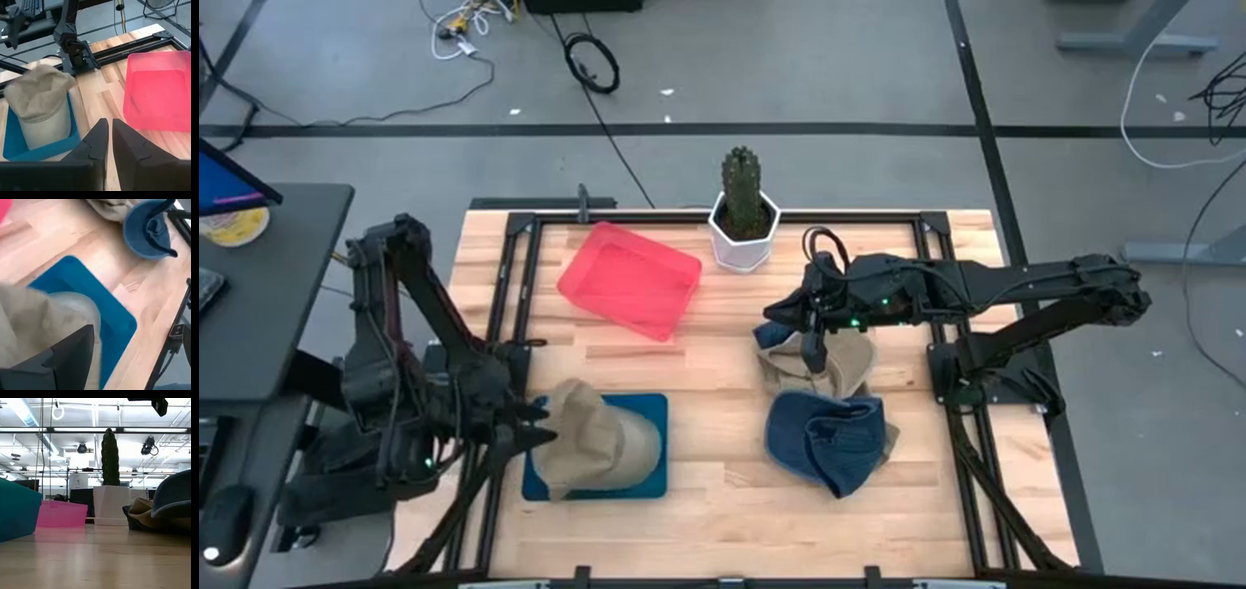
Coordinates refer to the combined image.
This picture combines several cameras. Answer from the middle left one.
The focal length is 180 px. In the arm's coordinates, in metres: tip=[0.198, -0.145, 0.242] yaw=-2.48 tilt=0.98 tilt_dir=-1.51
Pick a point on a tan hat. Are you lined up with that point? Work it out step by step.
Tan hat: at (9, 328)
Spot straight below the gripper: (26, 362)
Error right in the image ≈ -0.051 m
Error up in the image ≈ 0.023 m
Image right, in the arm's axes = (cos(yaw), sin(yaw)) = (cos(-2.48), sin(-2.48)) = (-0.789, -0.614)
Image up, in the arm's axes = (-sin(yaw), cos(yaw)) = (0.614, -0.789)
Move = error right × image right + error up × image up = -0.051 × (-0.789, -0.614) + 0.023 × (0.614, -0.789) = (0.054, 0.013) m
Target = tip + move = (0.198, -0.145) + (0.054, 0.013) = (0.252, -0.132) m
Distance to move = √(0.054² + 0.013²) = 0.056 m
Lined up (within 0.02 m)? 0.056 ≥ 0.02, so no
